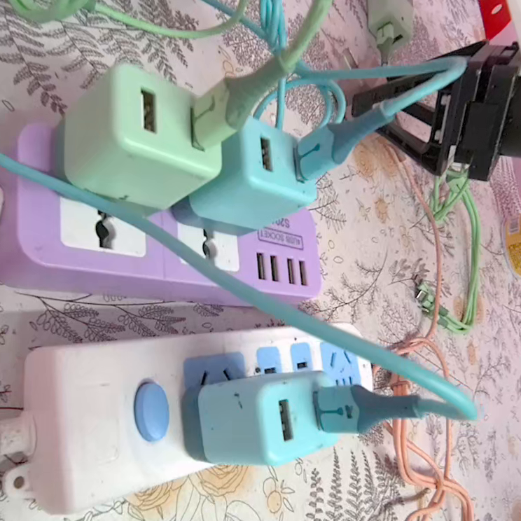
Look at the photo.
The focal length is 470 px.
Width-wise, the plug @ (134, 159) comes in at 4.9 cm.
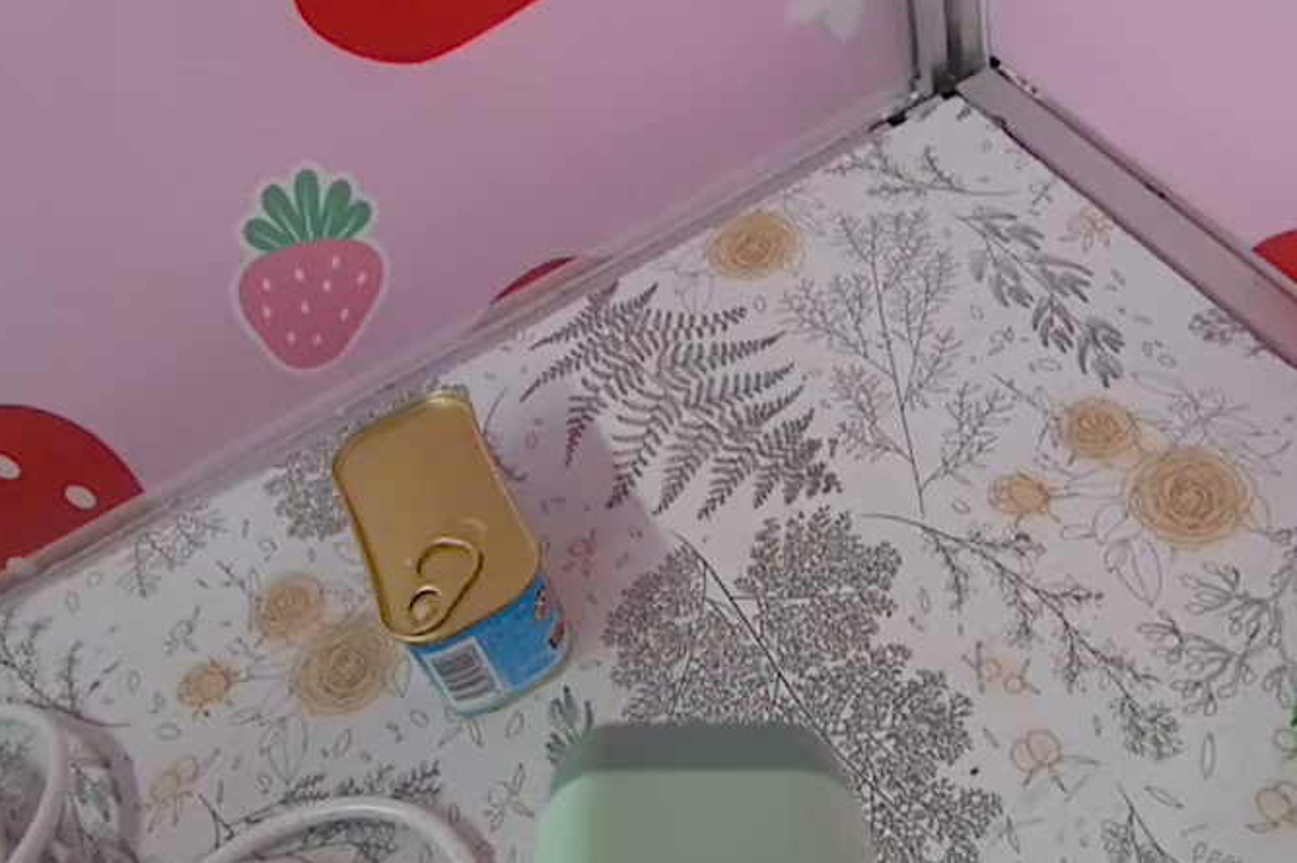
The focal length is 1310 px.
Width-wise, the small can @ (446, 541) comes in at 5.3 cm.
